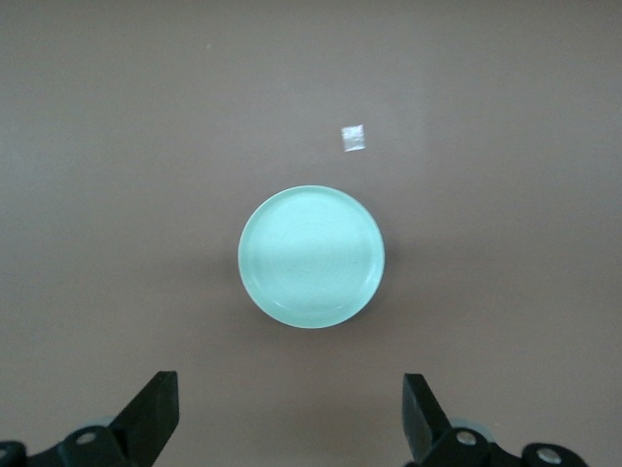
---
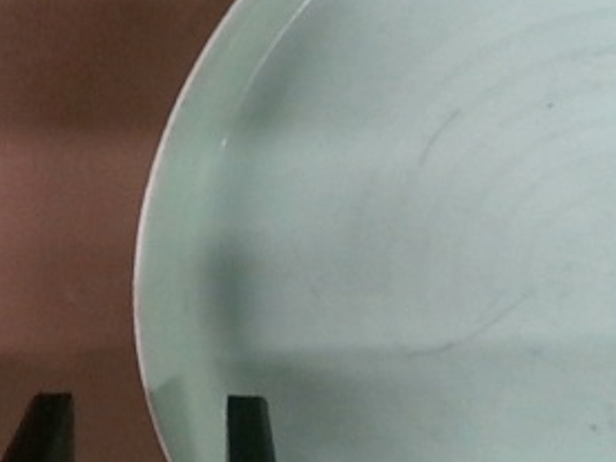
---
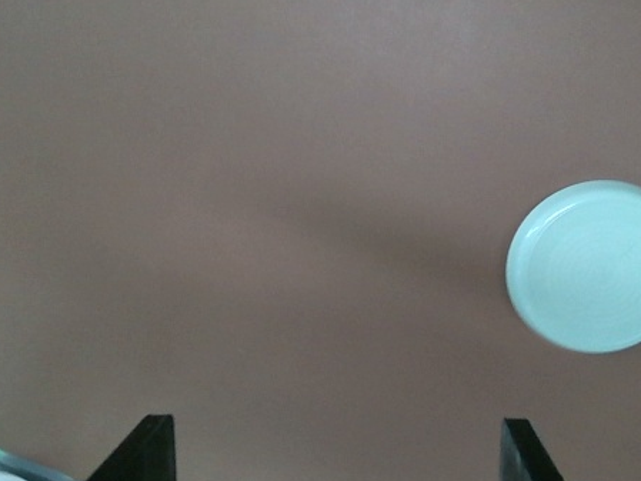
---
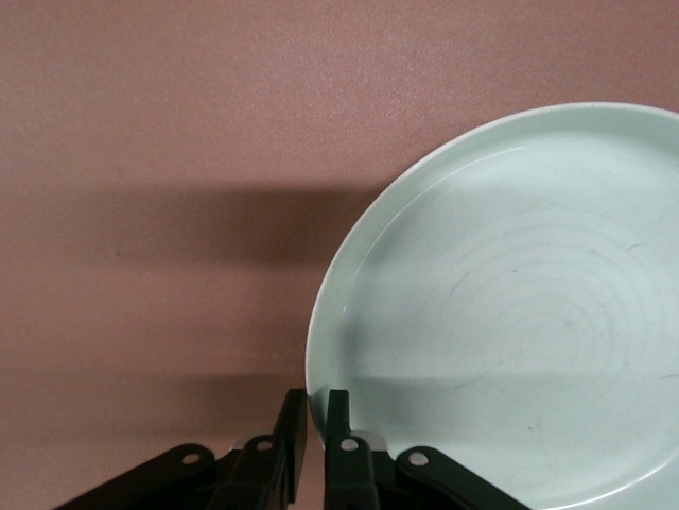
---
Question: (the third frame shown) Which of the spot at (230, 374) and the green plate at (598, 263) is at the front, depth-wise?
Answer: The green plate at (598, 263).

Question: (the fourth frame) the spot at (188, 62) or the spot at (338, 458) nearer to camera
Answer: The spot at (338, 458).

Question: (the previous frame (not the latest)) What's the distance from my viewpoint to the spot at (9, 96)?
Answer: About 599 mm.

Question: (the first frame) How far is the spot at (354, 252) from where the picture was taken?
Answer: About 495 mm.

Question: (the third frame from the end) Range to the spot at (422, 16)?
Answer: About 158 mm.

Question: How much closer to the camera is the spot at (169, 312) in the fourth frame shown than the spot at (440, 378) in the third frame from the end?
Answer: 25 mm.

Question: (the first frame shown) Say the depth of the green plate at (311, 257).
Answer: About 498 mm.

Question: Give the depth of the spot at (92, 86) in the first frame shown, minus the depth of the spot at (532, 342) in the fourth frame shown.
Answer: 315 mm.

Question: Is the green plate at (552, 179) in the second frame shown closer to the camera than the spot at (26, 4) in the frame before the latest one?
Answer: Yes.

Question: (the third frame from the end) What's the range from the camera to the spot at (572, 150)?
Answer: About 171 mm.

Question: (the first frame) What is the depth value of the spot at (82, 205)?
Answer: About 498 mm.

